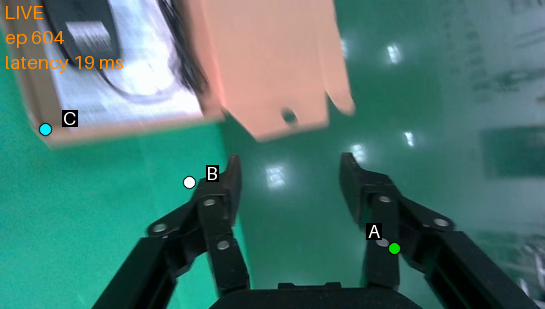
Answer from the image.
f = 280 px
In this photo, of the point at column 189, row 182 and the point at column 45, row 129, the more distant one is the point at column 189, row 182.
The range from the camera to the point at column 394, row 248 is 89 mm.
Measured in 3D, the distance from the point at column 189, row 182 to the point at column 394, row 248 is 308 mm.
